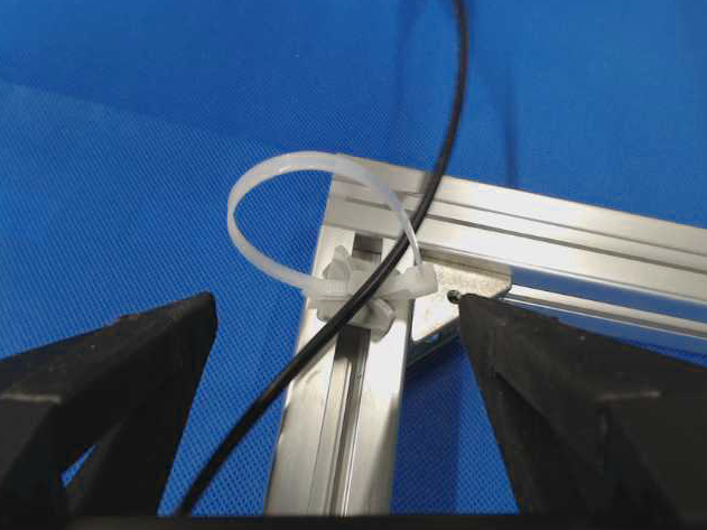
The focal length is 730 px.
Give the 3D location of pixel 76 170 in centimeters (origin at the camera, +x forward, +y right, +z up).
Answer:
(24.1, -9.2, 3.1)

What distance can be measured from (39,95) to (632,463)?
239mm

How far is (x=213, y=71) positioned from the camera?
0.276 metres

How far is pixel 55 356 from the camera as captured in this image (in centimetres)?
10.6

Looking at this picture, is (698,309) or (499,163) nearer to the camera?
(698,309)

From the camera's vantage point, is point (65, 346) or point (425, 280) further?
point (425, 280)

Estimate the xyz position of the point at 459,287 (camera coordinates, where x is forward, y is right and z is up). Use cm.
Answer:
(21.0, 3.1, -0.6)

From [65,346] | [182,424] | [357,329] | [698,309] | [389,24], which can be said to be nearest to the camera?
[65,346]

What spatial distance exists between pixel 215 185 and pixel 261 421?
0.280 ft

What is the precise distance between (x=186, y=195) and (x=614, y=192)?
156mm

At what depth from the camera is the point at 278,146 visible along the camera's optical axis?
26.1 cm

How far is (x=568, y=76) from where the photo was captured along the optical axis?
1.003 feet

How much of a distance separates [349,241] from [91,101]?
0.118 meters

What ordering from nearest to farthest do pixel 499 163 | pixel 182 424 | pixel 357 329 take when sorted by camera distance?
pixel 182 424 → pixel 357 329 → pixel 499 163

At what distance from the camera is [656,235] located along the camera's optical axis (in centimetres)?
22.3

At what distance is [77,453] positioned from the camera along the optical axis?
0.088 meters

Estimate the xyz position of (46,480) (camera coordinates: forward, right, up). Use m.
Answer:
(0.080, -0.034, -0.024)

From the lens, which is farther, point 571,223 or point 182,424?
point 571,223

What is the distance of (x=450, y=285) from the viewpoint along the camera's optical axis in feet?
0.688

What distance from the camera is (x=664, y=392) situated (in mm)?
95

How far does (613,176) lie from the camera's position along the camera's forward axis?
27.7cm

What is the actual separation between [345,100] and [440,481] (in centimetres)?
14.7

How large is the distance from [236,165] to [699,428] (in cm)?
19.4
